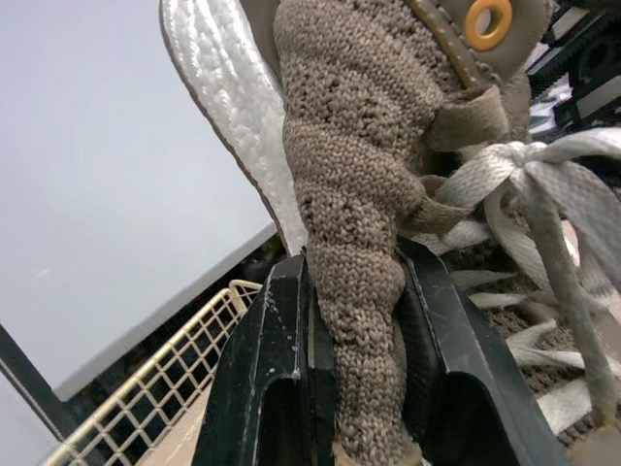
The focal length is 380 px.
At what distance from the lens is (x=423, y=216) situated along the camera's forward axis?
0.252ft

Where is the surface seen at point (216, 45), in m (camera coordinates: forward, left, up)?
(0.104, 0.027, 0.050)

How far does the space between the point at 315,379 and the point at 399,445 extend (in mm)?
17

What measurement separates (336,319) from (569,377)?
5.6cm

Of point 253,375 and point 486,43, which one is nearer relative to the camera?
point 253,375

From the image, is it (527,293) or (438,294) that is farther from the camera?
(527,293)

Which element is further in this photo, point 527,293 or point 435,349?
point 527,293

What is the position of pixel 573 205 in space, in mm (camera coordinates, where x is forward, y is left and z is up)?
(68, -46, 4)

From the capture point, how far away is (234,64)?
10.3 centimetres

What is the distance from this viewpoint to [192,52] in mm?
106

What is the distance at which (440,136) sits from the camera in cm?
7.8

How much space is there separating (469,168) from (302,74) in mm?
38

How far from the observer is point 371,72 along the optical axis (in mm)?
71

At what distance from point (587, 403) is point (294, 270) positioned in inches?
2.63

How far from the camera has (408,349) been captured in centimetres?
6.6

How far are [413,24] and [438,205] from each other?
0.04 m

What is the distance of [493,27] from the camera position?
7.8 centimetres

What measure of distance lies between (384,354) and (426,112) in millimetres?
46

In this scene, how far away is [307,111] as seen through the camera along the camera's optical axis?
0.237 ft

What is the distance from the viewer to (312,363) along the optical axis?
0.204 ft

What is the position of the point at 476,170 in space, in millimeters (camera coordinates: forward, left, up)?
(77, -33, 12)
